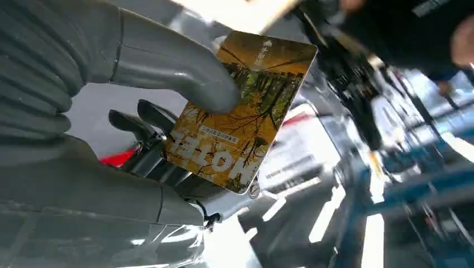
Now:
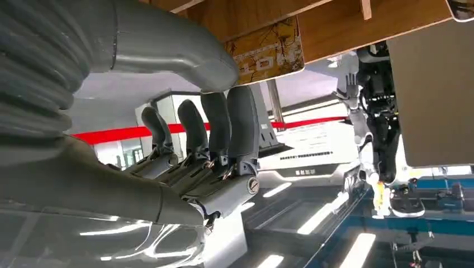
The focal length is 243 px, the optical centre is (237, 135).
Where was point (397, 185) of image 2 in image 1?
[387, 149]
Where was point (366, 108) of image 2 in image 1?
[335, 90]
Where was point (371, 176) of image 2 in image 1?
[361, 148]
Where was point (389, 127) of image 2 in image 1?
[361, 100]
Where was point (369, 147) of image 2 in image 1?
[350, 123]
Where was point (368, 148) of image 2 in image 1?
[350, 123]
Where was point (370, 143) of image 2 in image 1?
[351, 119]
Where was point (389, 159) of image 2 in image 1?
[371, 128]
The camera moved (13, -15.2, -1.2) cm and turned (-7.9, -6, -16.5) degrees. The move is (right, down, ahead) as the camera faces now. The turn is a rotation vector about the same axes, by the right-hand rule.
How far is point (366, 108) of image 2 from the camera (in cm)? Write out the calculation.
In image 1: (335, 90)
Lens distortion: small
Corrected for the turn = (335, 90) rotated by (7.9, 6, 16.5) degrees = (384, 88)
Parallax in y = 88 - 108 = -20 px
Pixels from centre = 88 - 135 = -47 px
Depth = (focal length * move down - pixels from centre * move ahead) / parallax = (243 * (-15.2) - (-47) * (-1.2)) / (-20) = (-3693.6 - 56.4) / (-20) = -3750 / (-20) = 187.5 cm
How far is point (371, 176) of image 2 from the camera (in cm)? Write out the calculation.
In image 1: (361, 148)
Lens distortion: small
Corrected for the turn = (361, 148) rotated by (7.9, 6, 16.5) degrees = (389, 155)
Parallax in y = 155 - 176 = -21 px
Pixels from centre = 155 - 135 = 20 px
Depth = (focal length * move down - pixels from centre * move ahead) / parallax = (243 * (-15.2) - 20 * (-1.2)) / (-21) = (-3693.6 - (-24)) / (-21) = -3669.6 / (-21) = 174.7 cm
